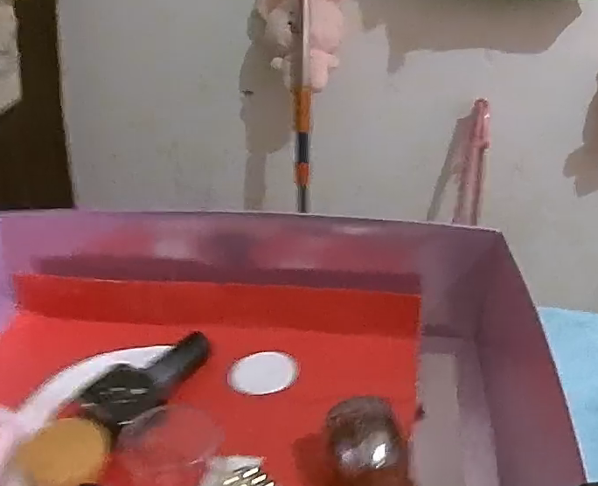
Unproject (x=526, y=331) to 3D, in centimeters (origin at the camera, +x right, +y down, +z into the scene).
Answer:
(8.8, 3.2, 19.2)

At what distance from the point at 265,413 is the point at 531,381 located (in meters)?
0.121

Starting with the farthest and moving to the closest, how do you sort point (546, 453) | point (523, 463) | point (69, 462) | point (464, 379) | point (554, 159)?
point (554, 159), point (464, 379), point (69, 462), point (523, 463), point (546, 453)

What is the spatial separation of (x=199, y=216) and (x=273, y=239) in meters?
0.043

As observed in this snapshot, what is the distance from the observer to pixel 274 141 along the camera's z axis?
4.187 feet

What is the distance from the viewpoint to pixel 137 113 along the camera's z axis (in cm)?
132.0

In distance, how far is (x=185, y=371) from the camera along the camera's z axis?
254mm

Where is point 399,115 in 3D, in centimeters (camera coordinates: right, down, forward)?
(22.4, -29.4, 118.6)

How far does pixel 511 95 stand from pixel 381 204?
40.6 centimetres

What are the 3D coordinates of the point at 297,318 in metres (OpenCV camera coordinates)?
(-0.001, 0.041, 0.286)

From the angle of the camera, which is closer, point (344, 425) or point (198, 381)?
point (344, 425)

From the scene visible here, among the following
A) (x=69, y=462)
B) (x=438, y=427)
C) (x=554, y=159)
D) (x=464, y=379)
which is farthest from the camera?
(x=554, y=159)

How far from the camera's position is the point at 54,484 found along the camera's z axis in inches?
7.05

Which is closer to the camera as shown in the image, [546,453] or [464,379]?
[546,453]

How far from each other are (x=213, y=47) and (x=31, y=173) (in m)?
0.550

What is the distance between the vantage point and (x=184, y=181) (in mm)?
1370

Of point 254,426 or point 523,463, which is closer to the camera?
point 523,463

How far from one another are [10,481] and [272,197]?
1163mm

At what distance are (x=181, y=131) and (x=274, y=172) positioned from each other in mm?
263

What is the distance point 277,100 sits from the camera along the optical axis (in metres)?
1.235

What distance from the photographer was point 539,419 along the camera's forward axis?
15.6 centimetres

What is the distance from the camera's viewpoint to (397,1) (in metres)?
1.085

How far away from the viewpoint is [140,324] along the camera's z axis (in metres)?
0.303
